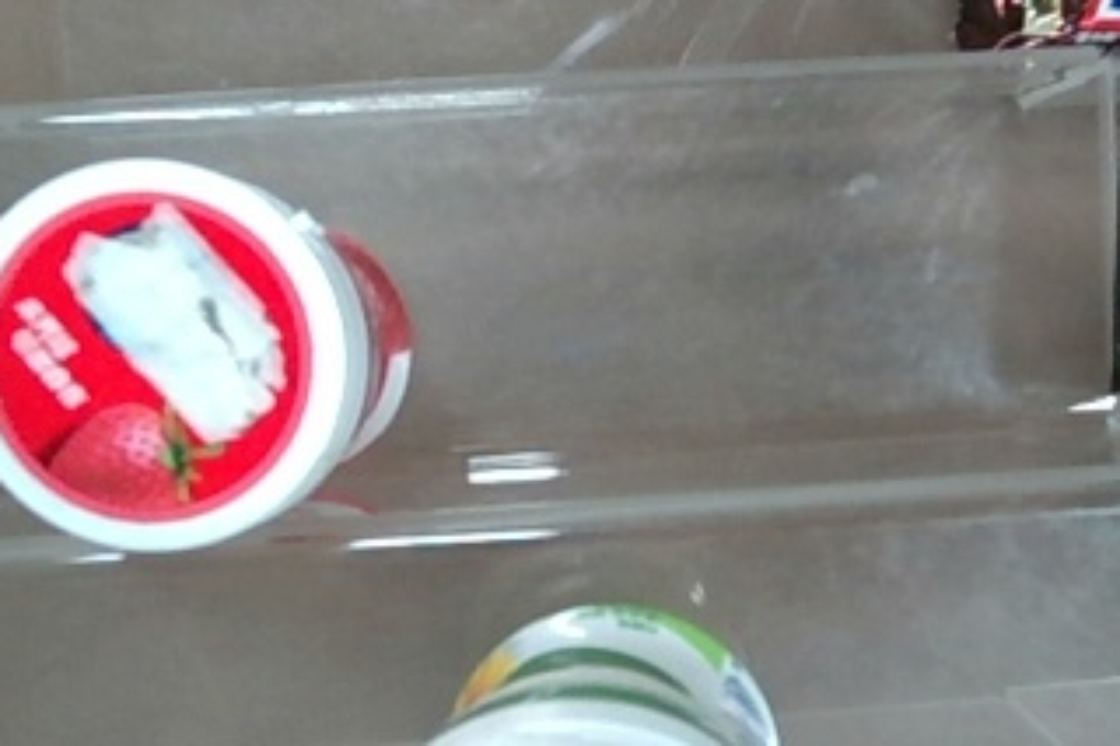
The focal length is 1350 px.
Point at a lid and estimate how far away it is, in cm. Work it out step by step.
Location: (155, 320)
Endpoints: (159, 162), (159, 548)
Size in pixels = 548 - 162 = 386 px
Real size: about 5.3 cm
Depth = focal length * real size / size in pixels = 1350 * 5.3 / 386 = 18.5 cm
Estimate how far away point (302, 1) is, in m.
0.348
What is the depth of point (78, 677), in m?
0.208
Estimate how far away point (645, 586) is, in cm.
21.2
